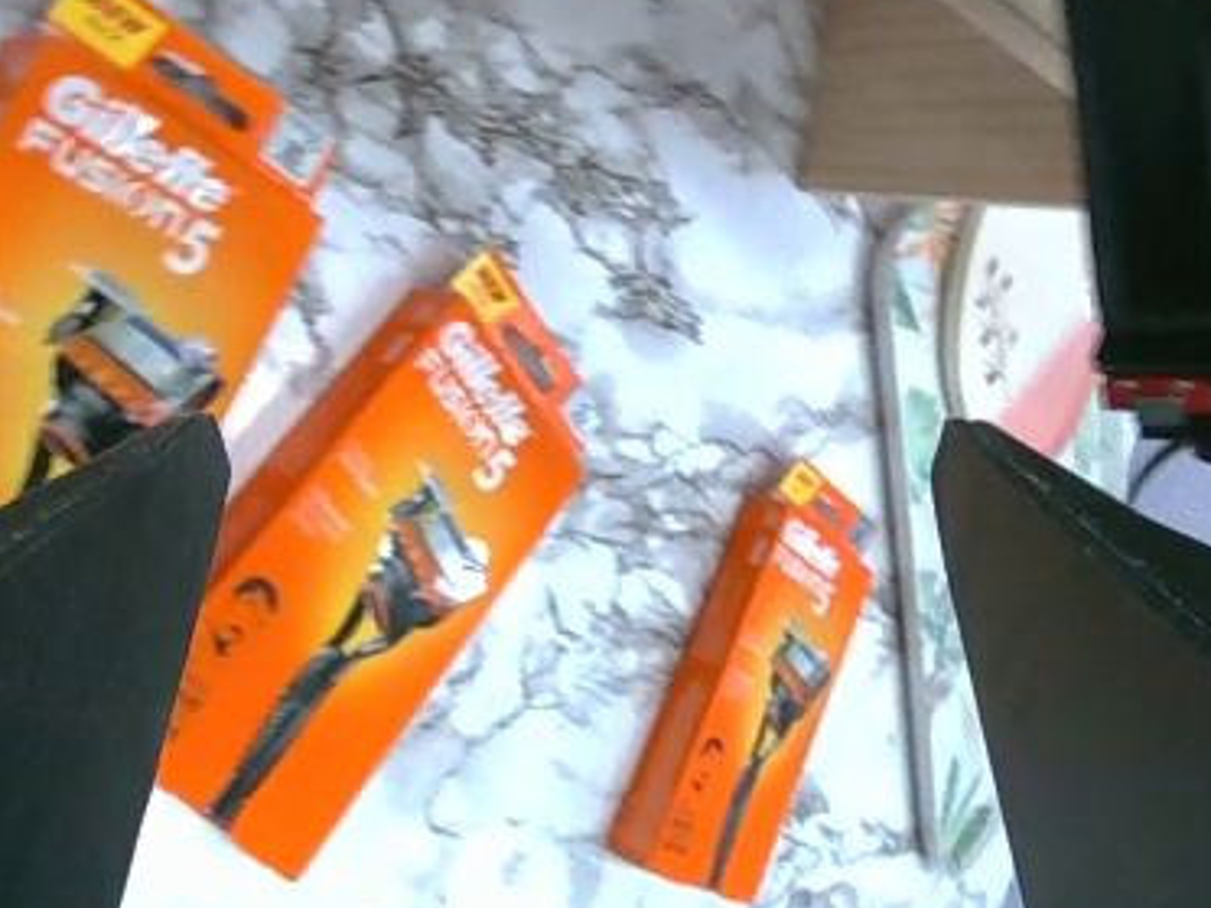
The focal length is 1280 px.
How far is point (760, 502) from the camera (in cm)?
61.4
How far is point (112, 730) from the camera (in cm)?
11.9
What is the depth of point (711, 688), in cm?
57.9
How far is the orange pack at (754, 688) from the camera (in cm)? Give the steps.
Physical size ≈ 19.8 cm
Edge pixels: (676, 880), (836, 488)
Apparent size = √((836 − 676)² + (880 − 488)²) = 423 px
Depth = focal length × physical size ÷ apparent size = 1280 × 19.8 ÷ 423 = 59.9 cm
